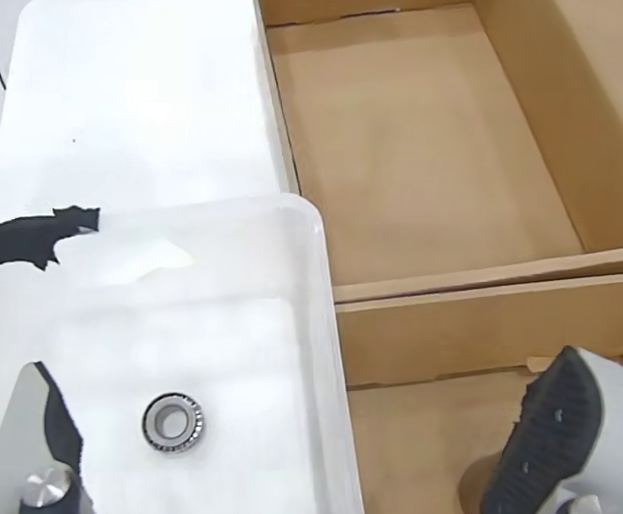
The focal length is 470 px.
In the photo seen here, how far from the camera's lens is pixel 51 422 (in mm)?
90

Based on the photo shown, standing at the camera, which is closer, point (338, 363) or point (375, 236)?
point (338, 363)

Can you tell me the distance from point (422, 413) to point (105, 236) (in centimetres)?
21.2

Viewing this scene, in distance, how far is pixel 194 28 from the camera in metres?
0.464

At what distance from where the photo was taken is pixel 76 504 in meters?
0.074

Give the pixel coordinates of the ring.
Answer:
[173,420]

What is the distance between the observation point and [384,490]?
0.857 ft

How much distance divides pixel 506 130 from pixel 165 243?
28.4 centimetres

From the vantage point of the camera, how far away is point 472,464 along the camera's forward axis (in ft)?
0.877

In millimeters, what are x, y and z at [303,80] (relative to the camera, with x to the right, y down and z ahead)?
(-8, -147, 421)

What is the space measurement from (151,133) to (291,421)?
0.264 meters

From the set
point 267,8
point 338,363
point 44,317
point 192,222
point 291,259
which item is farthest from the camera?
point 267,8

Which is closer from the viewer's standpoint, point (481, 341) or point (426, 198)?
point (481, 341)

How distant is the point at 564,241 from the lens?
340 mm

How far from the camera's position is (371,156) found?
38.1 centimetres

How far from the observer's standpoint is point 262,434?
0.281 meters

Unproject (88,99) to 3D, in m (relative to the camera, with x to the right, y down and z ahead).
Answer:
(-0.192, -0.135, 0.423)

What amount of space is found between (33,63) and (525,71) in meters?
0.427
